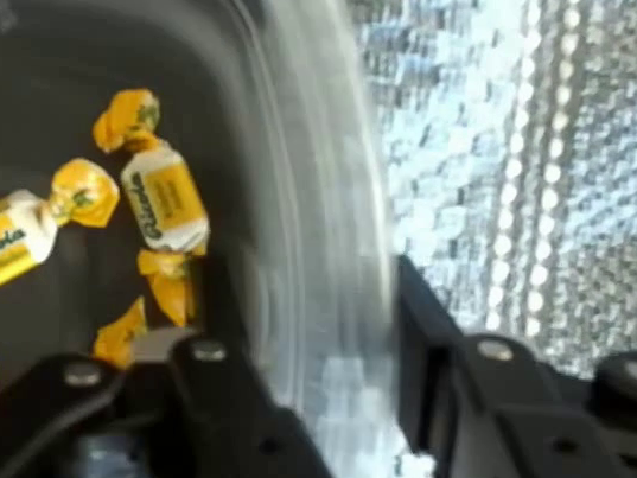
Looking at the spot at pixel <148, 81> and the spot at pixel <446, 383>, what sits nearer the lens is the spot at pixel <446, 383>.
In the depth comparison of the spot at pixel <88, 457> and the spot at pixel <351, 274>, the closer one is the spot at pixel <88, 457>.
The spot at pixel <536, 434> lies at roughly 10.6 centimeters from the camera.
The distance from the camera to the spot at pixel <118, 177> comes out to 18.1 centimeters.
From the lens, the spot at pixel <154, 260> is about 17.7 centimeters away.
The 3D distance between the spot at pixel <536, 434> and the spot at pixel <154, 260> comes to 9.3 centimeters.
